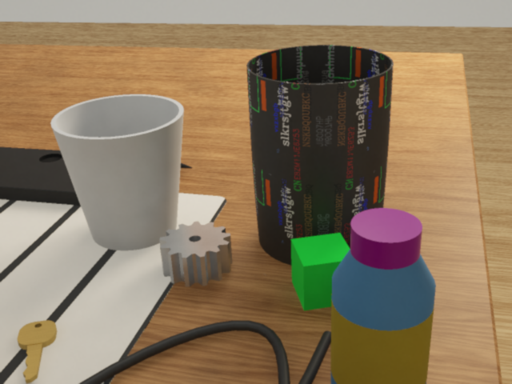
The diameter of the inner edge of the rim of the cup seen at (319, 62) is 0.088 meters.
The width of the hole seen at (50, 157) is 0.020 meters.
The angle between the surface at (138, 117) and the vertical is 9°.
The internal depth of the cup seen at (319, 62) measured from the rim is 0.120 meters.
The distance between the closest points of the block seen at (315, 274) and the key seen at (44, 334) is 0.142 meters.
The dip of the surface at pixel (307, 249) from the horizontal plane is 0°.
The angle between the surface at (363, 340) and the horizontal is 90°.
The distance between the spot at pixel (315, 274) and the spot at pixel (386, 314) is 0.102 meters.
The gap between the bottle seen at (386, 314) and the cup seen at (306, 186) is 0.086 meters.
